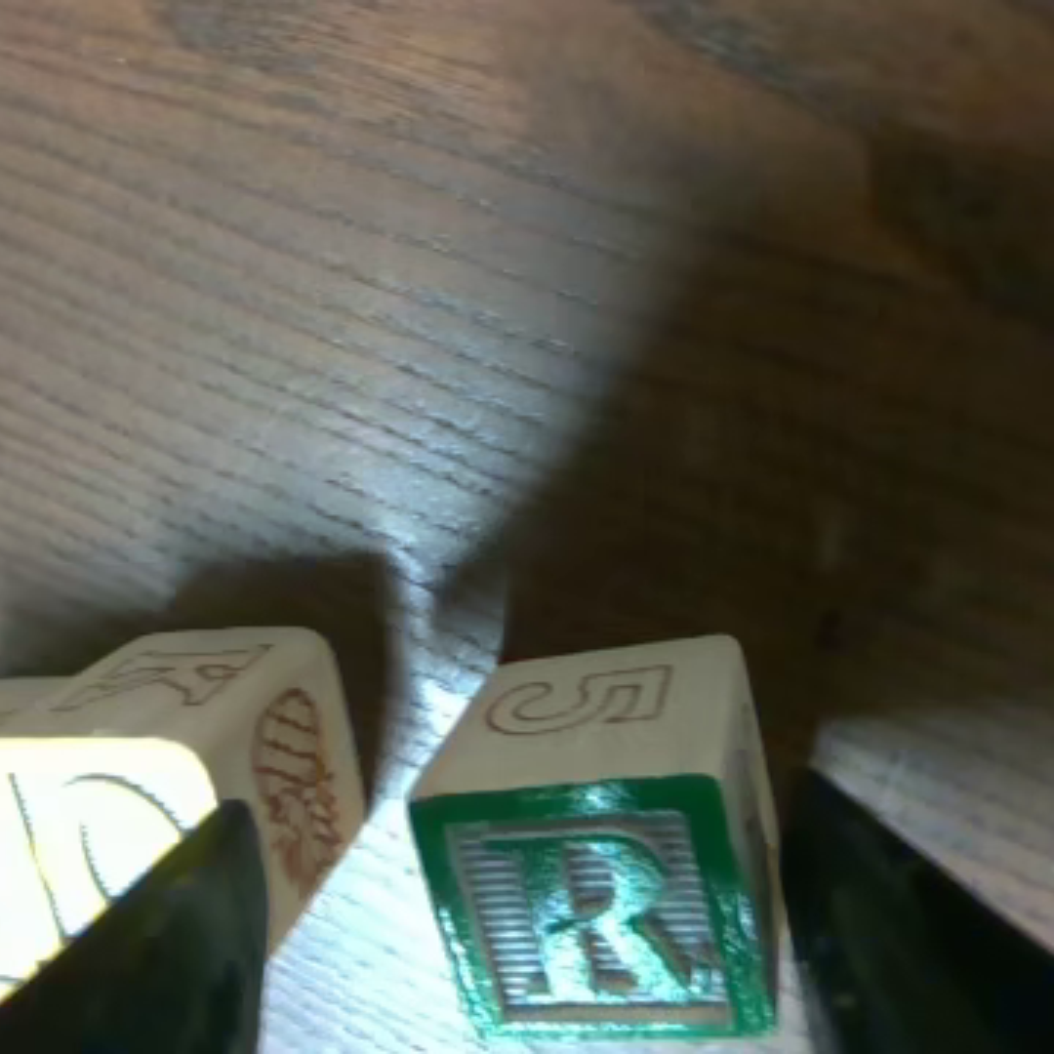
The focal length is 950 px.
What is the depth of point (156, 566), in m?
0.127
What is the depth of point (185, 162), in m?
0.110
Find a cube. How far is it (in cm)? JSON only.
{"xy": [200, 718], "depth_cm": 9.9}
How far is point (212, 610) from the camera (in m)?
0.126
